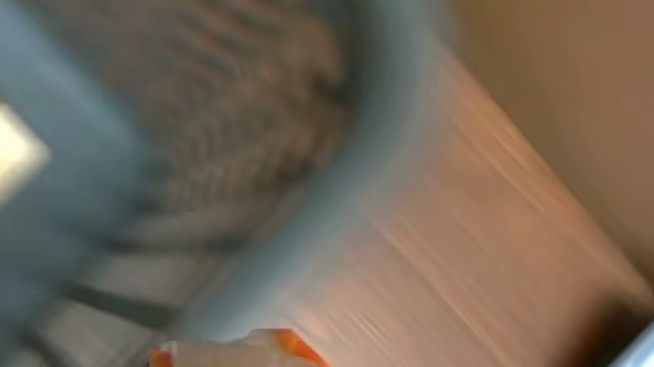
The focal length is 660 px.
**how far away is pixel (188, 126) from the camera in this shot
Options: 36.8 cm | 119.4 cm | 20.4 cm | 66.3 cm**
36.8 cm

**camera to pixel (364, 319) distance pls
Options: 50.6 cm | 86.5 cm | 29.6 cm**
50.6 cm

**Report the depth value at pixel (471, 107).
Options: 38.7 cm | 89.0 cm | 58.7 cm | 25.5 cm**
58.7 cm

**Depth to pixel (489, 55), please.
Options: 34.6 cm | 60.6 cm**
60.6 cm

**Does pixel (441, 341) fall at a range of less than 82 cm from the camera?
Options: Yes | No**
Yes

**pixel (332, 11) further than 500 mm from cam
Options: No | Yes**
No

